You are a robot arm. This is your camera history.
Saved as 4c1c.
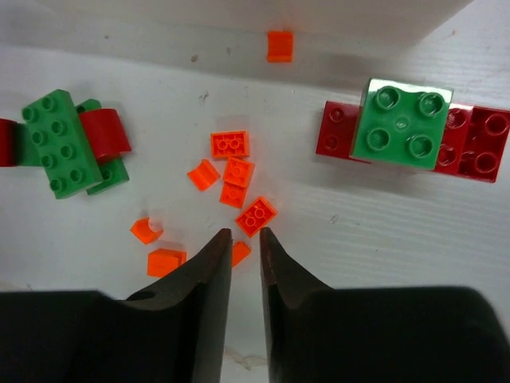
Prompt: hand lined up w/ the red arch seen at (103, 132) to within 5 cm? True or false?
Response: False.

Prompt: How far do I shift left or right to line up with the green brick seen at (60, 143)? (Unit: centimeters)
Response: Left: 11.8 cm.

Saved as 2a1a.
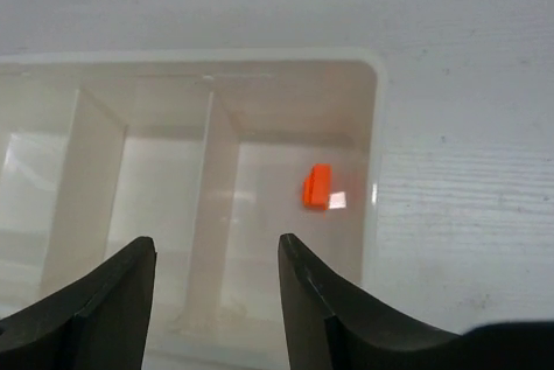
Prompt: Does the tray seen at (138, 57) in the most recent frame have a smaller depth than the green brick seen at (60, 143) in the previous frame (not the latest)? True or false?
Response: False.

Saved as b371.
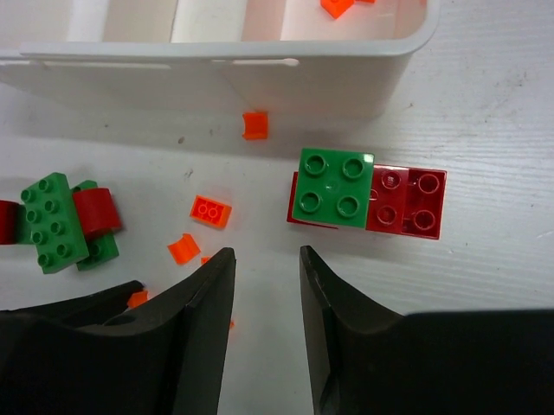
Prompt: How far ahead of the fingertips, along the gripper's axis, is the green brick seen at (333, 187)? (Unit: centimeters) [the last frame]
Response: 1.8 cm.

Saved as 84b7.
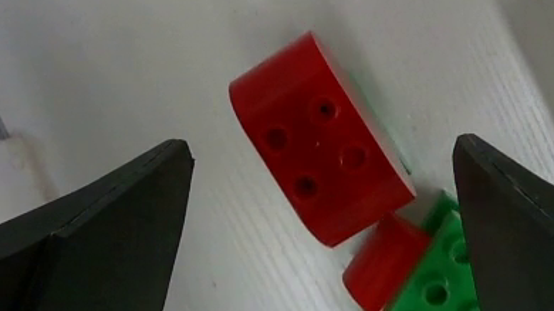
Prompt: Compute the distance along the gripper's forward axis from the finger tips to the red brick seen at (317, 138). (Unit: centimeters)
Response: 1.0 cm.

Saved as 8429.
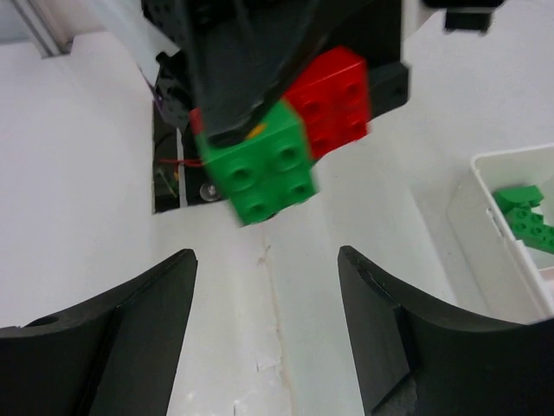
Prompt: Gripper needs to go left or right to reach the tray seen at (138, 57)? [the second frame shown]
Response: Left.

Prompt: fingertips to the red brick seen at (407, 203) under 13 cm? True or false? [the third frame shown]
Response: True.

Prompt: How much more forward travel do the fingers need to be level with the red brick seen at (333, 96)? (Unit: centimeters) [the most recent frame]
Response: 3.0 cm.

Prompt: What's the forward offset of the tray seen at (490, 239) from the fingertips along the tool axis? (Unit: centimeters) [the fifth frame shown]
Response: 10.9 cm.

